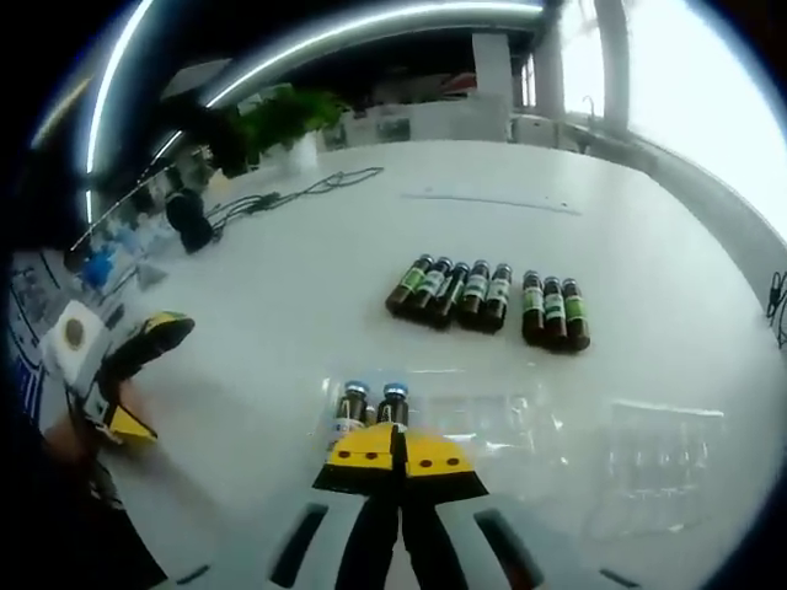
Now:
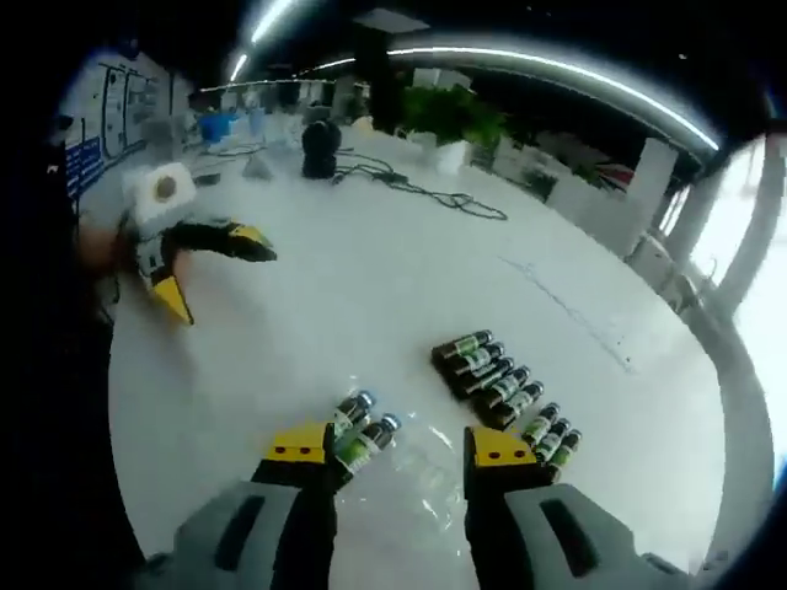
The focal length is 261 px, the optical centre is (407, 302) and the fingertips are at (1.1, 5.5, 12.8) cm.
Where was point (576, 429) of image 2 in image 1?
[566, 279]
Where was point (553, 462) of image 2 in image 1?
[571, 316]
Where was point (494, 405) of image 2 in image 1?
[478, 307]
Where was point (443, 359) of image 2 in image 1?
[400, 304]
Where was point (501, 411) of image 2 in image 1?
[488, 307]
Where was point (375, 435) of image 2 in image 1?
[389, 415]
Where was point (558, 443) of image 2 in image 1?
[561, 298]
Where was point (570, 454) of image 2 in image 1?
[579, 300]
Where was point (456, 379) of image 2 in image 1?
[425, 311]
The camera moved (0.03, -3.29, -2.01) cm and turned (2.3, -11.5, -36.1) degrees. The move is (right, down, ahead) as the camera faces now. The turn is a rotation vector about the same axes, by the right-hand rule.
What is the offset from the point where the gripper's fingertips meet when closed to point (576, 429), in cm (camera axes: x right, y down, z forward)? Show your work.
In image 1: (566, 279)
Lens distortion: too large to triangulate
Depth ≈ 18.7 cm
Right of the camera ≈ 15.9 cm
Down from the camera ≈ 12.0 cm
Offset = (right, down, depth) − fingertips = (15.9, 12.0, 18.7) − (1.1, 5.5, 12.8) = (14.8, 6.5, 5.9) cm
Would closing now pinch that exact spot? no
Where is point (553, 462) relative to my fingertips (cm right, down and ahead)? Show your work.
In image 1: (571, 316)
Lens distortion: too large to triangulate
Depth ≈ 15.9 cm
Right of the camera ≈ 12.0 cm
Down from the camera ≈ 13.1 cm
Offset = (right, down, depth) − fingertips = (12.0, 13.1, 15.9) − (1.1, 5.5, 12.8) = (10.9, 7.6, 3.1) cm
Would closing now pinch that exact spot? no
